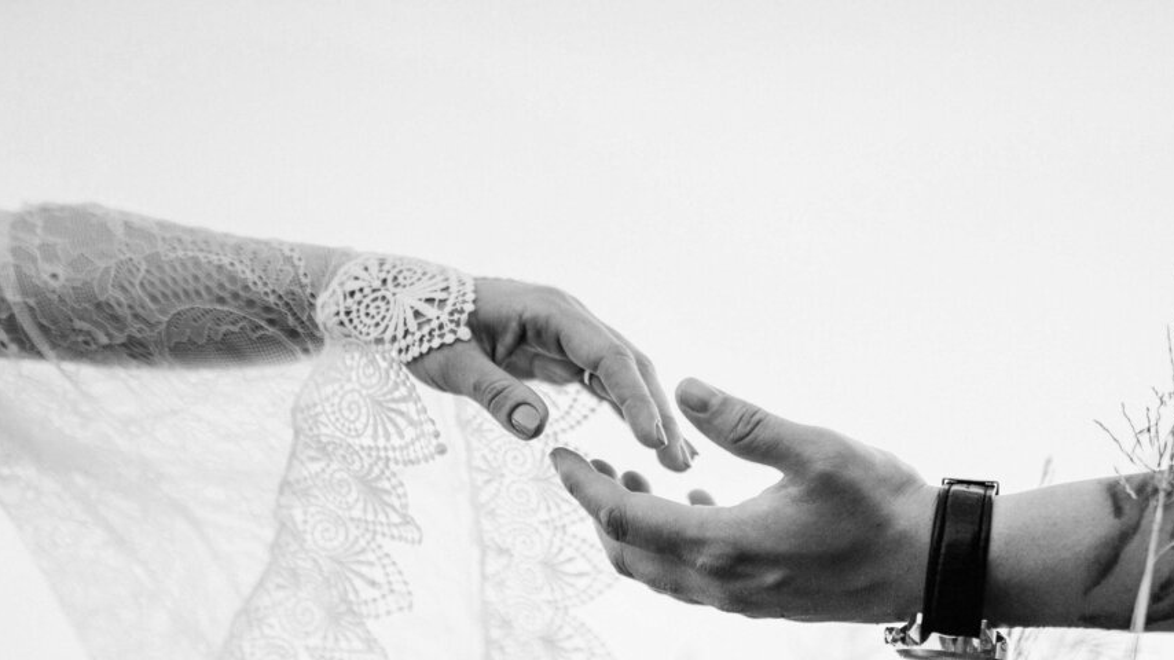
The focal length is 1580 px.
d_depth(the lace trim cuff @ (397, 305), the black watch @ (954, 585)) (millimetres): 146
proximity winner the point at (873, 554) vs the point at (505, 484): point at (873, 554)
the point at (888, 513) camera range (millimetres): 681
